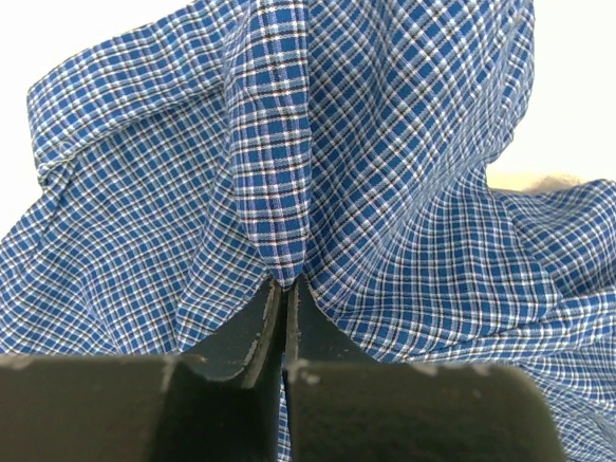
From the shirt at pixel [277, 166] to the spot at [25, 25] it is 16.3 centimetres.
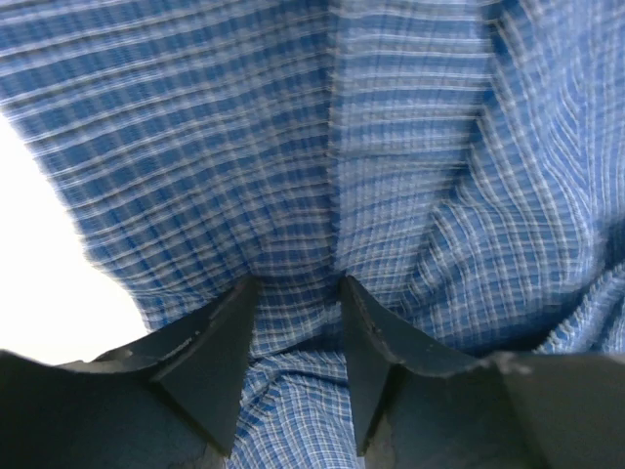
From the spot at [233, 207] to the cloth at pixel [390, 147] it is 5.5 centimetres.
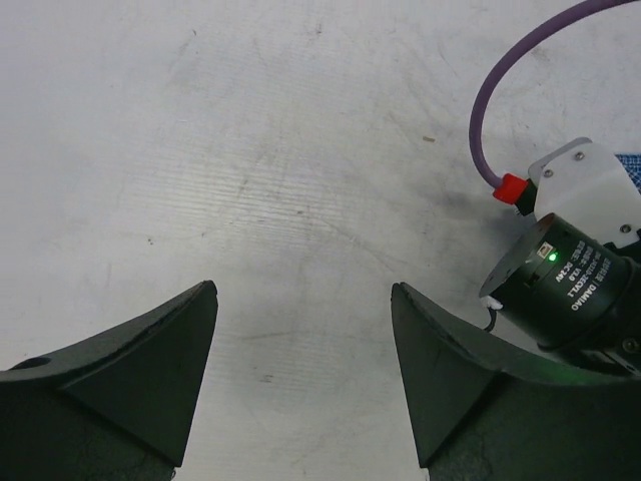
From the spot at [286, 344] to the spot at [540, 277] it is 19.0 centimetres.
